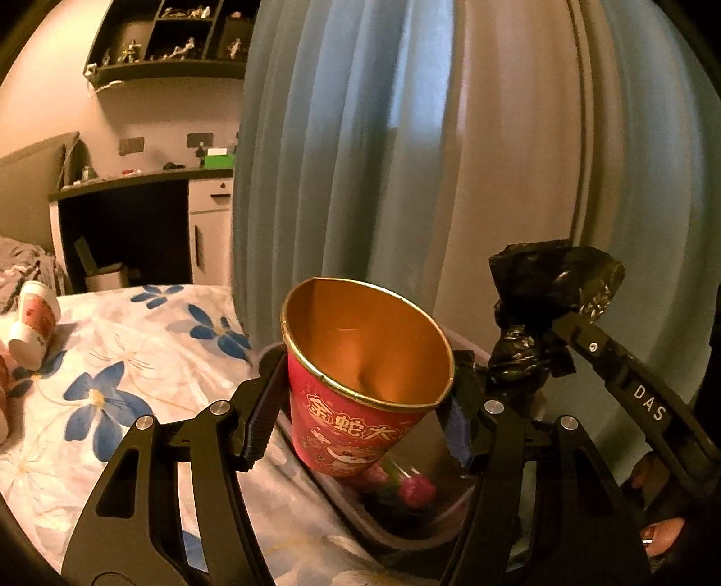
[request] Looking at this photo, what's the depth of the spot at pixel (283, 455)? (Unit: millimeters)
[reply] 182
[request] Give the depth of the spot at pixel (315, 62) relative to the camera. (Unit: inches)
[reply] 20.0
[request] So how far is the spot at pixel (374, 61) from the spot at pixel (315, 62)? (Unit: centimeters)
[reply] 19.7
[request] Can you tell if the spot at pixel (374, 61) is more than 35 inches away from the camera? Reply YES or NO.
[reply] NO.
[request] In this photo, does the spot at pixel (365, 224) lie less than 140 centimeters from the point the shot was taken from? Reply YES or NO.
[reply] YES.
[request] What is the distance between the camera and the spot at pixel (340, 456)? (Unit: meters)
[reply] 0.102
